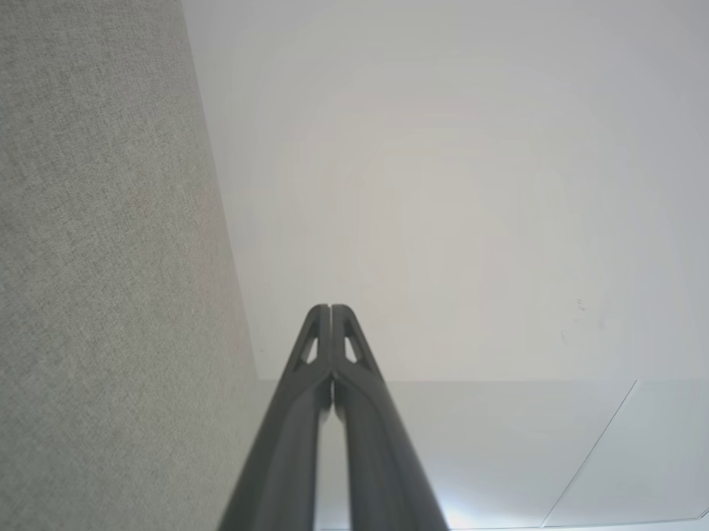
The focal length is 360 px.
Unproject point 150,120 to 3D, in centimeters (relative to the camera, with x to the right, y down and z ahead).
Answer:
(-14.3, -10.1, 24.1)

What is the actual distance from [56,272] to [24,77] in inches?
3.43

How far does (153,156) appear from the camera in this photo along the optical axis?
24.3cm

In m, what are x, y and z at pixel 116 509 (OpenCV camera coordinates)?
(-0.142, 0.146, 0.206)

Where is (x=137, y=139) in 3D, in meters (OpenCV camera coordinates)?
(-0.142, -0.083, 0.225)

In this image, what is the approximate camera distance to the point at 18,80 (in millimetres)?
138

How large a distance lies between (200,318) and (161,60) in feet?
0.703

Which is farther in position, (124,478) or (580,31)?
(580,31)

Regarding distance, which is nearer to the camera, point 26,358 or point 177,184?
point 26,358

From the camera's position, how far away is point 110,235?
7.78 inches

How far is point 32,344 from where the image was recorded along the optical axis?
14.9cm

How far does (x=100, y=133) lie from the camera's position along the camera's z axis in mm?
190

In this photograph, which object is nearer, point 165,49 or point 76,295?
point 76,295

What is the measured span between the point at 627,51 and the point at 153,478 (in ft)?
2.020

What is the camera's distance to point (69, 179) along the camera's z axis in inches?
6.60

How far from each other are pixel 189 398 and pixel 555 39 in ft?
1.711

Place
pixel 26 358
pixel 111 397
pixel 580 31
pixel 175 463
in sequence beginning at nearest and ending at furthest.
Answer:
pixel 26 358 → pixel 111 397 → pixel 175 463 → pixel 580 31

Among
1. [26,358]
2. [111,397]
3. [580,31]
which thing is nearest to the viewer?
[26,358]

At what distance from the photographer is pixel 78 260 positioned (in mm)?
175

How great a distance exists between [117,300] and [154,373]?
0.066 meters

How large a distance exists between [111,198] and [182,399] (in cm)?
17.0

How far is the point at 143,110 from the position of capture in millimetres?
234

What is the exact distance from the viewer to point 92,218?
0.603 feet
